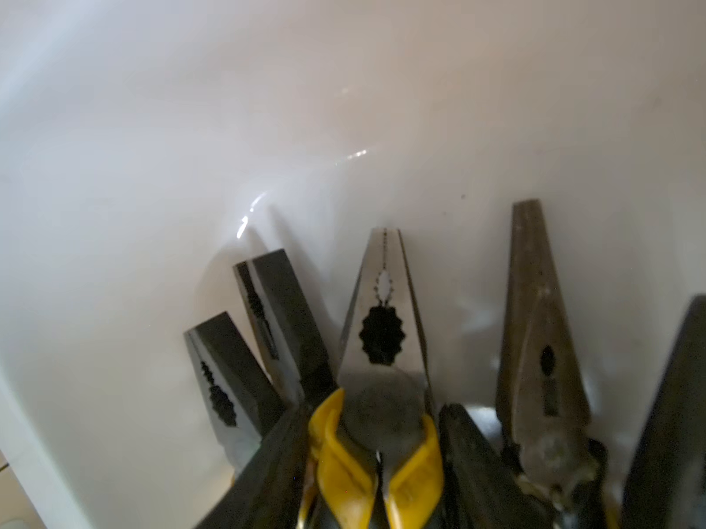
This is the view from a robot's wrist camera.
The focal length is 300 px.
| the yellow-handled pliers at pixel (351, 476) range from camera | 7.3 cm |
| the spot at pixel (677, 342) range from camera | 5.8 cm |
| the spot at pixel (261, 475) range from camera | 6.8 cm |
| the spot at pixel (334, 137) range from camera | 8.7 cm |
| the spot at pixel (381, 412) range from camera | 8.1 cm |
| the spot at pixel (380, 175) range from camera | 8.6 cm |
